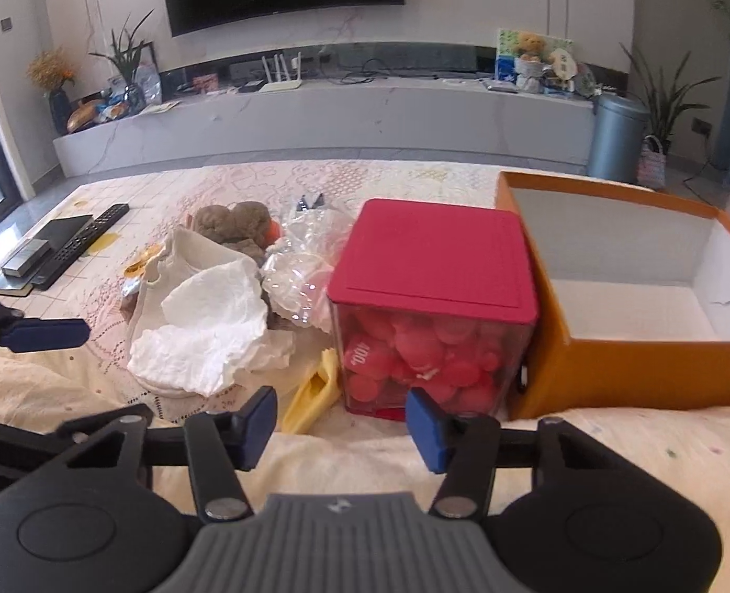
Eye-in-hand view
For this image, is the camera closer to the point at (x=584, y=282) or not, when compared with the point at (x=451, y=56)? Yes.
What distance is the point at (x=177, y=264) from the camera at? 30.9 centimetres.
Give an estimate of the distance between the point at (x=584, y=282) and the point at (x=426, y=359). 26.1 centimetres.
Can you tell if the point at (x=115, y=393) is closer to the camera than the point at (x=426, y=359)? No.
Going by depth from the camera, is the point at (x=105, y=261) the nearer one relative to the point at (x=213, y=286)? No.
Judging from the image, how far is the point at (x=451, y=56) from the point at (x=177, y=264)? 182.7 centimetres.
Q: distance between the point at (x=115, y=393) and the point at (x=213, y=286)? 14.1 centimetres.
